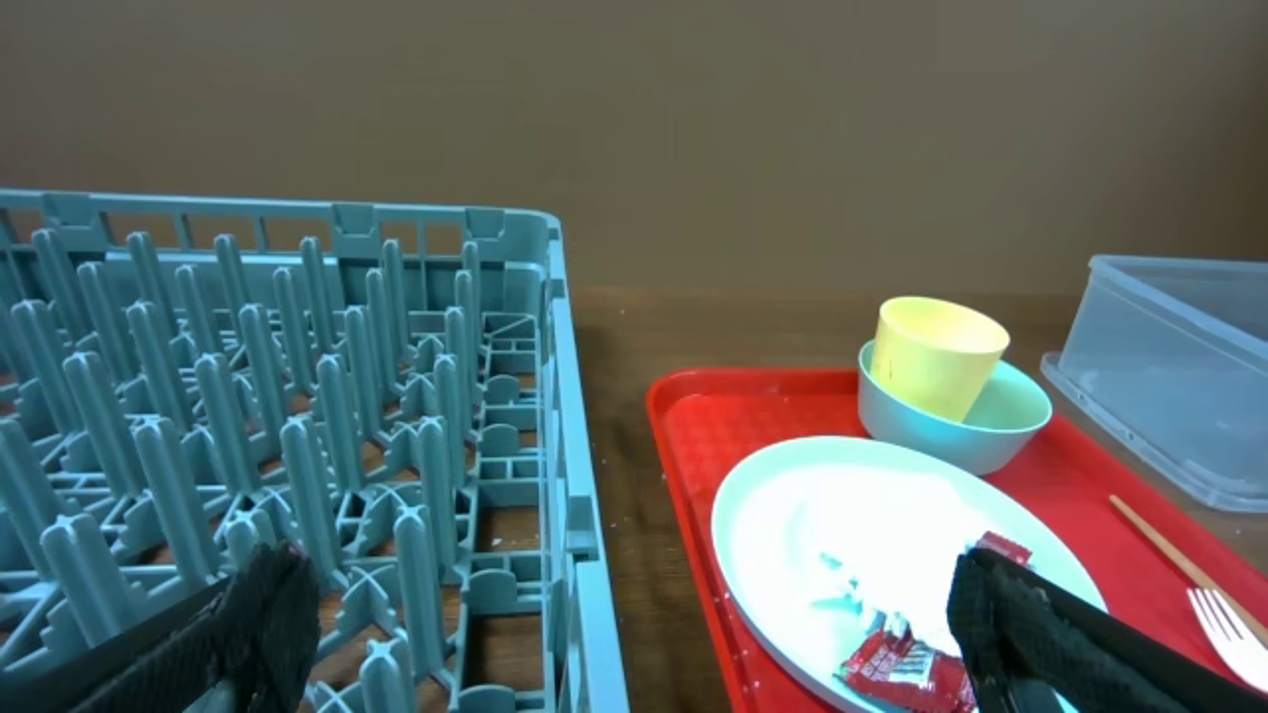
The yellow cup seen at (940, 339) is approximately 2.6 inches in width.
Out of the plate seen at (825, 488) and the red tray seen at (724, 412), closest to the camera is the plate.
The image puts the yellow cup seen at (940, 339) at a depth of 16.0 inches.
